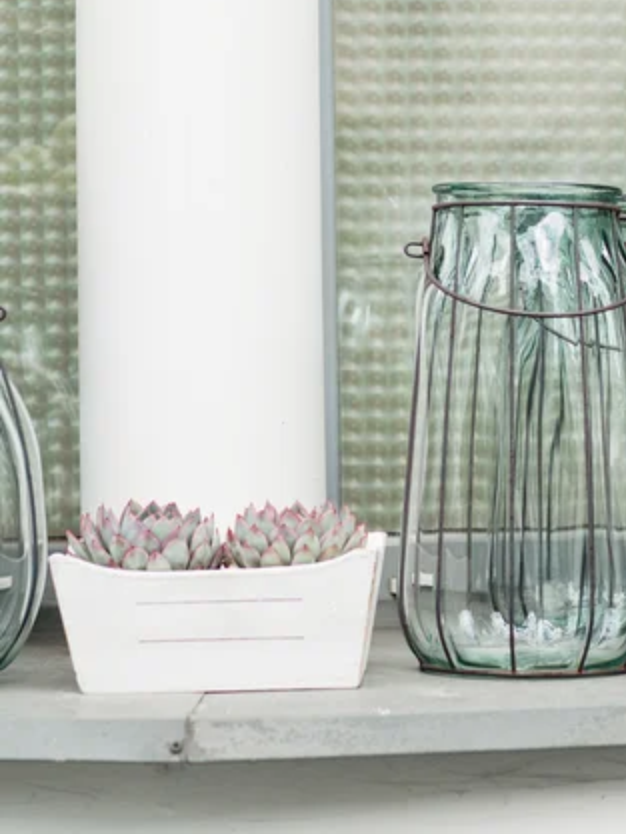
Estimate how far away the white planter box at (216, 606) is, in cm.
199.8
